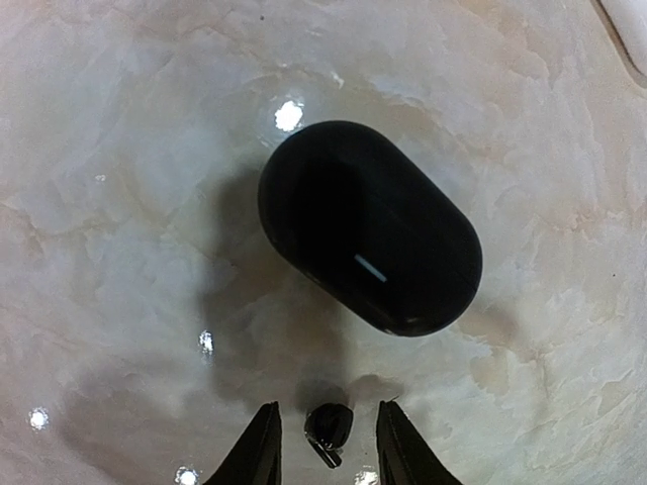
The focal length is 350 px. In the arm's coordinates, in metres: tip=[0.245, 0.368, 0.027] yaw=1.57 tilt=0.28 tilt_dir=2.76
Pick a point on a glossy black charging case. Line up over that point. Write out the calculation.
Glossy black charging case: pixel (354, 214)
Going straight down, the gripper lands at: (323, 388)
Error right in the image ≈ 0.007 m
Error up in the image ≈ 0.060 m
Image right, in the arm's axes = (cos(yaw), sin(yaw)) = (cos(1.57), sin(1.57)) = (0.001, 1.000)
Image up, in the arm's axes = (-sin(yaw), cos(yaw)) = (-1.000, 0.001)
Move = error right * image right + error up * image up = 0.007 * (0.001, 1.000) + 0.060 * (-1.000, 0.001) = (-0.060, 0.007) m
Goal = tip + move = (0.245, 0.368) + (-0.060, 0.007) = (0.185, 0.375) m
Length of the move = sqrt((-0.060)^2 + 0.007^2) = 0.060 m
Lined up already (within 0.02 m)? 0.060 >= 0.02, so no
